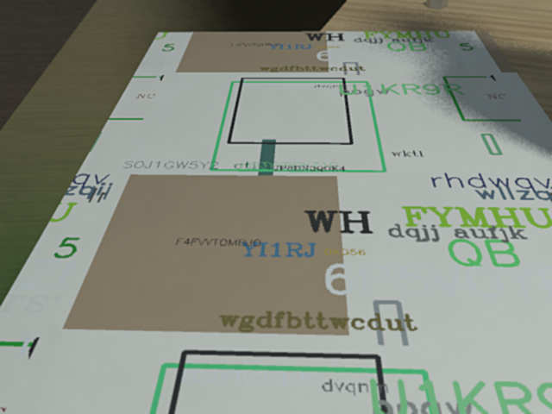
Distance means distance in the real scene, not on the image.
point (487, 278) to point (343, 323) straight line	51 millimeters.
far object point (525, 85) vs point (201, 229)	Point (525, 85).
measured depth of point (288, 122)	255 millimeters.
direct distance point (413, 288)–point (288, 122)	113 millimeters.
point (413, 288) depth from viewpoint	172 millimeters.
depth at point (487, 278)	175 millimeters.
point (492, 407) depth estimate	139 millimeters.
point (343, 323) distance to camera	162 millimeters.
